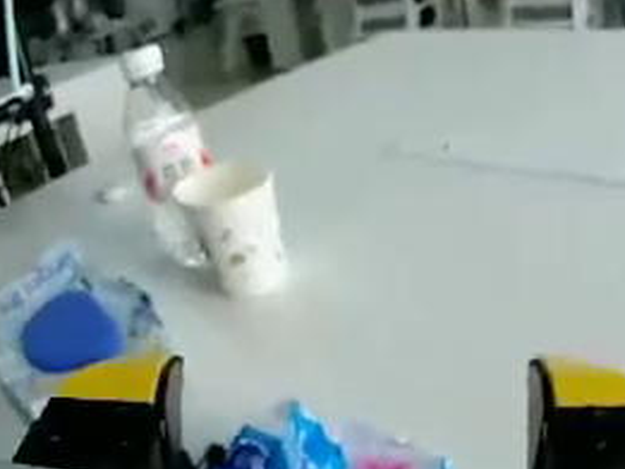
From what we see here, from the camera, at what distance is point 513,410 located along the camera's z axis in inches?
8.83

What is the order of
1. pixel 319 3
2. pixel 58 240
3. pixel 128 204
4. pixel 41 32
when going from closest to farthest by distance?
pixel 58 240 < pixel 128 204 < pixel 319 3 < pixel 41 32

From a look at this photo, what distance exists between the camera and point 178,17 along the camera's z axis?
483.6 centimetres

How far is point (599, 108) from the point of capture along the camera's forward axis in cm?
49.2

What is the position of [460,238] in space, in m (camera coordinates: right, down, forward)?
(0.108, 0.005, 0.361)

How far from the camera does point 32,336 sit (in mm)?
341

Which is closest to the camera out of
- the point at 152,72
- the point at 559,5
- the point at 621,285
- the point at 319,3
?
the point at 621,285

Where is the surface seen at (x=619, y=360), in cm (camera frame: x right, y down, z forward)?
(15.6, 7.3, 22.5)

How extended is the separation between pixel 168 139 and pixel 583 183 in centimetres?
33.2

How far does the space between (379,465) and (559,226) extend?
0.732ft

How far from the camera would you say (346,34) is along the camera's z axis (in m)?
3.291

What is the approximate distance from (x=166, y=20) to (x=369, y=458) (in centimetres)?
534.5

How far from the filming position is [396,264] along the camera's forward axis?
0.354m

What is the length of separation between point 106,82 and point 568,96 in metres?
1.896

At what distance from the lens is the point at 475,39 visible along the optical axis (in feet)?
2.945

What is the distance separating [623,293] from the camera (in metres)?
0.263

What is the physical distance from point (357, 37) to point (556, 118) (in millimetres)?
2888

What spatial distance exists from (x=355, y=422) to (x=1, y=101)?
580 mm

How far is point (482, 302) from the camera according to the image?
298mm

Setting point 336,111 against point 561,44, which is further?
point 561,44

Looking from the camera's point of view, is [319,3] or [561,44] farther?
[319,3]

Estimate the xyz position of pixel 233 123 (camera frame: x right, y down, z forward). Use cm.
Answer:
(-12.1, -16.6, 74.8)

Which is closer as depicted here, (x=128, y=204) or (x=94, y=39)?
(x=128, y=204)
